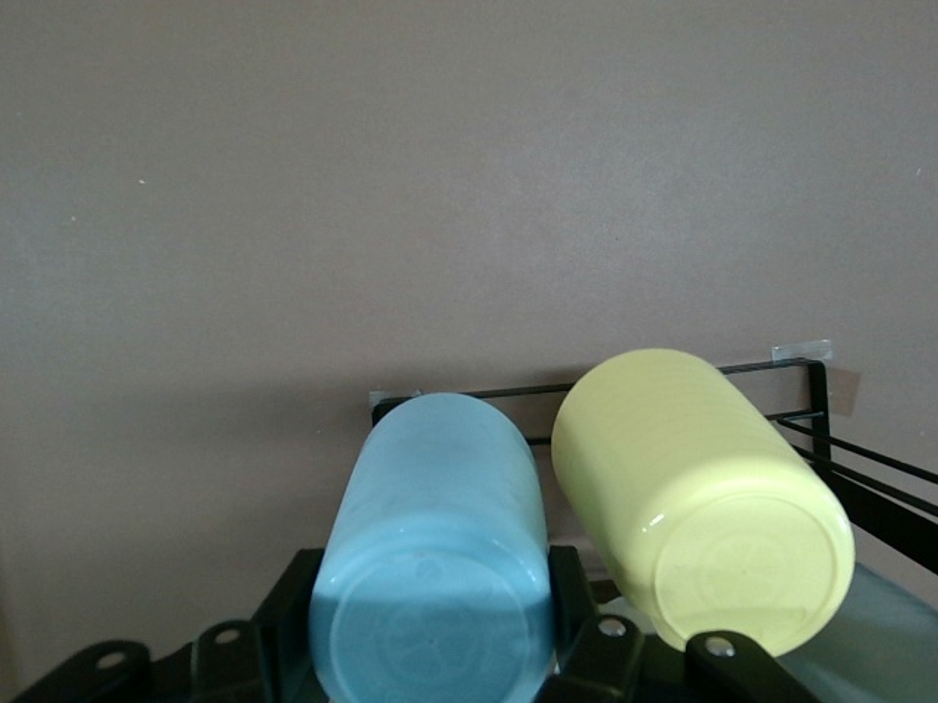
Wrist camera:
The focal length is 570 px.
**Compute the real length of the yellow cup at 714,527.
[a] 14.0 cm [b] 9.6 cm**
b

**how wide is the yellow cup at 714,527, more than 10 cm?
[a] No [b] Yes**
a

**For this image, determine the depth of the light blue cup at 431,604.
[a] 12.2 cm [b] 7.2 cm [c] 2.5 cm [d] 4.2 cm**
a

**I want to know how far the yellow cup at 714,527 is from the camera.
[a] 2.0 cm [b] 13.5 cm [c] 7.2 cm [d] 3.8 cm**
b

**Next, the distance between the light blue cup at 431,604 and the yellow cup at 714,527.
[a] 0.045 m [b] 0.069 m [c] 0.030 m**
b

